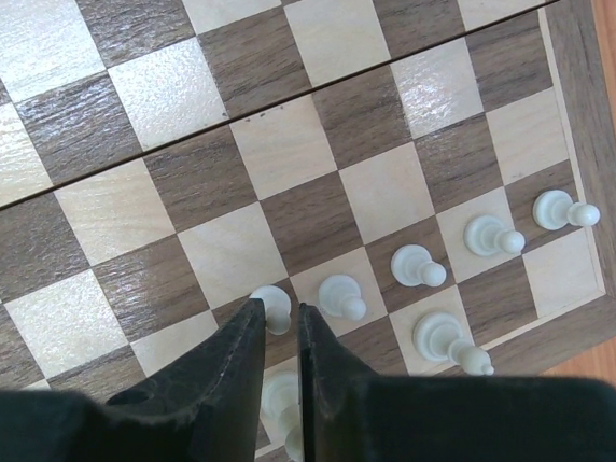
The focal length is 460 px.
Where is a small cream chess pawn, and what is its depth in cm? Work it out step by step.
Pixel: (558, 212)
Endpoints: (533, 212), (591, 205)
Apparent span = √((591 - 533)² + (212 - 205)²) = 58 px
Physical span ≈ 2.2 cm
Depth = focal length · physical span / apparent span = 460 · 2.2 / 58 = 17.4 cm
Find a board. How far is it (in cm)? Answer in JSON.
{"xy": [56, 296], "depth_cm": 15.5}
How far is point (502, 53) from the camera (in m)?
0.172
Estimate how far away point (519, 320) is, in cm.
19.3
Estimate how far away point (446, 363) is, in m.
0.190
